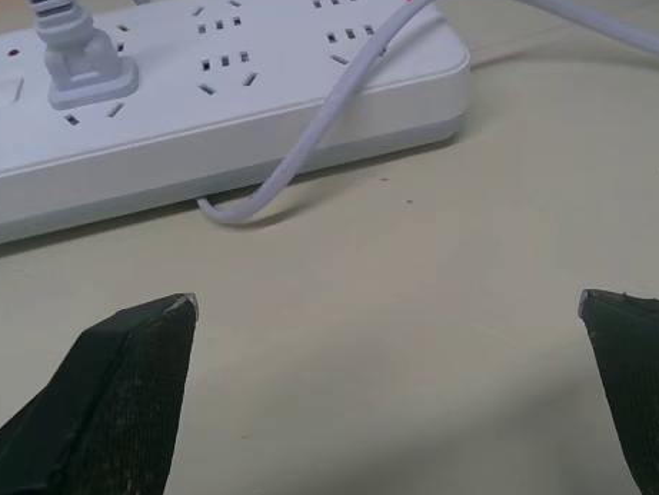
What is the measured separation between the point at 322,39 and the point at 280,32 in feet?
0.057

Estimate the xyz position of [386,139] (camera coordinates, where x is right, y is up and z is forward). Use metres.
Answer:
(0.020, 0.038, 0.200)

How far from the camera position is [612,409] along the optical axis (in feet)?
0.292

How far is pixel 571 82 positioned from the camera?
21.9 centimetres

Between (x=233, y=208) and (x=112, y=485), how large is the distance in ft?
0.461

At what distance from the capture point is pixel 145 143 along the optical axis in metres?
0.181

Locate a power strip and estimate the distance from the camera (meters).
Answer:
(173, 100), 0.191 meters

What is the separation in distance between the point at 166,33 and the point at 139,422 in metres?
0.184

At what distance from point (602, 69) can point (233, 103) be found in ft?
0.478

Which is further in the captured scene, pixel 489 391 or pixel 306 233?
pixel 306 233

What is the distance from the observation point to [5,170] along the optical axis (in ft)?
0.588

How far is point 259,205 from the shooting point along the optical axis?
18.5 cm

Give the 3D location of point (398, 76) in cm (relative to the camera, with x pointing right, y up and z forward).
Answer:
(2.3, 5.7, 18.7)

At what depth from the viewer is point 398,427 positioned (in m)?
0.135

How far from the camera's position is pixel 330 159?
7.89 inches

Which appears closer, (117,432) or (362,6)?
(117,432)

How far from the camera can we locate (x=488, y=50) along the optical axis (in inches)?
9.48

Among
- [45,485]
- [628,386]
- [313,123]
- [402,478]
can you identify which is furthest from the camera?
[313,123]
